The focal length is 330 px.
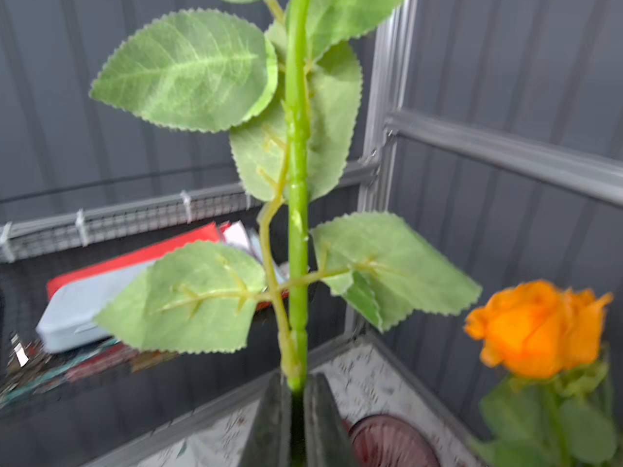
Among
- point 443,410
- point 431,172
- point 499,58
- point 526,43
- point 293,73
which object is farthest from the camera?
point 443,410

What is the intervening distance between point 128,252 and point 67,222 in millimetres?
80

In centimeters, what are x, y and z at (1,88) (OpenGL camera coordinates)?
(-31.6, 13.8, -31.1)

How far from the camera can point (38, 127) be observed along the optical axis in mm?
339

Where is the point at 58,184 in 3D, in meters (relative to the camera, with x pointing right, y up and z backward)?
(-0.298, 0.055, -0.371)

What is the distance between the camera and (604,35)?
324 millimetres

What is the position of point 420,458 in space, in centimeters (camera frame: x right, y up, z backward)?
(11.2, -21.7, -36.3)

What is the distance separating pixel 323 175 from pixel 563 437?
0.28m

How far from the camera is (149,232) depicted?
44.8 cm

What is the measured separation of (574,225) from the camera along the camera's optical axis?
0.40 meters

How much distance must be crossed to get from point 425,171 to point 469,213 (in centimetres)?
9.8

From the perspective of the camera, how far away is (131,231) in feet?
1.39

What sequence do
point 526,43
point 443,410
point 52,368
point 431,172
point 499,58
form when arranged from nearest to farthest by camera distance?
1. point 52,368
2. point 526,43
3. point 499,58
4. point 431,172
5. point 443,410

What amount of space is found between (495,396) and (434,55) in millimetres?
431

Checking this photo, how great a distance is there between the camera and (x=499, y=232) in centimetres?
47.5

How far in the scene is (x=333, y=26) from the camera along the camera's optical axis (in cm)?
8.1

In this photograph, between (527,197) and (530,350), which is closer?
(530,350)

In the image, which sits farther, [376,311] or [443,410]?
[443,410]

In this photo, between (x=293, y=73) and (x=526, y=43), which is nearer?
(x=293, y=73)

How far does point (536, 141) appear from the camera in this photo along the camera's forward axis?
40.2cm

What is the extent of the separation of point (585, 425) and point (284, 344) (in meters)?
0.28

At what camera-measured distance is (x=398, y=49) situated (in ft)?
1.69

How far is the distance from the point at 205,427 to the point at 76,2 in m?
0.62
